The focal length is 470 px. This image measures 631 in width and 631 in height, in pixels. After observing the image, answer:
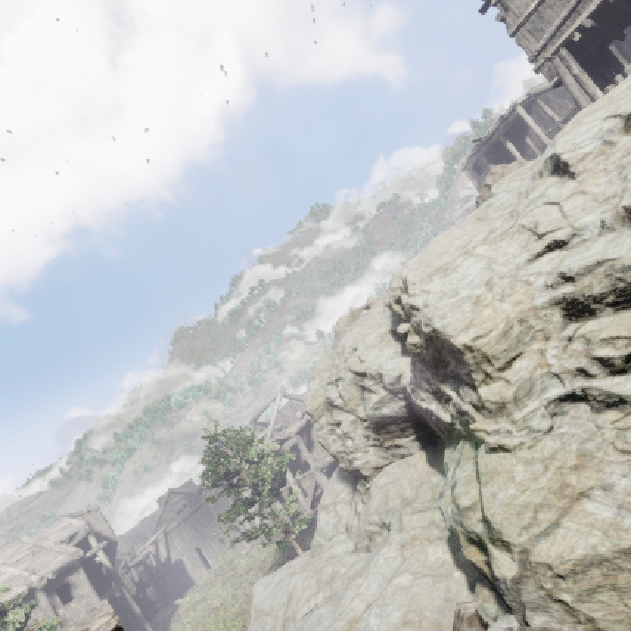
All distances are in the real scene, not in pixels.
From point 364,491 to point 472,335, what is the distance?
27.6 feet

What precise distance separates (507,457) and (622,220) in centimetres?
347

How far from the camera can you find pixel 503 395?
6318mm

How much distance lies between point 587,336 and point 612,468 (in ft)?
5.43

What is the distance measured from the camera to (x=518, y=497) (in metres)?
5.84

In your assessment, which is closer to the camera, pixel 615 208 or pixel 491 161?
pixel 615 208

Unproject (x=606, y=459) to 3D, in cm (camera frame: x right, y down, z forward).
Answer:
(362, 178, 554)

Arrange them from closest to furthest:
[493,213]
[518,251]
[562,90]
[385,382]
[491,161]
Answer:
[518,251] < [493,213] < [385,382] < [562,90] < [491,161]

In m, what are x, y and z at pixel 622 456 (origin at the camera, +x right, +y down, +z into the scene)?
(3.73, 1.70, 5.39)

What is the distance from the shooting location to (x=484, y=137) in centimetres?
3364

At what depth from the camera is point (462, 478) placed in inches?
272

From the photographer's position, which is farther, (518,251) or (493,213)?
(493,213)

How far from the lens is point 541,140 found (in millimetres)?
31009

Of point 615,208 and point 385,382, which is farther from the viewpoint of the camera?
point 385,382

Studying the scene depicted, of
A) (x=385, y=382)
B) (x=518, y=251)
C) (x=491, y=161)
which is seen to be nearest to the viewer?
(x=518, y=251)

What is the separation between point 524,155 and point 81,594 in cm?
4063

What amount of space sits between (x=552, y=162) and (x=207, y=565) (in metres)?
46.5

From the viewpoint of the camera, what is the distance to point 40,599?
25.5 m

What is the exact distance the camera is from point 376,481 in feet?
41.1

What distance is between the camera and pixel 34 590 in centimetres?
2558

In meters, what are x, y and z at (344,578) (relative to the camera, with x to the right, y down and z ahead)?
(0.73, 6.31, 11.08)

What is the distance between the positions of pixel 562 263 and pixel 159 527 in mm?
51037

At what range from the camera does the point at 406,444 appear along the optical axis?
461 inches
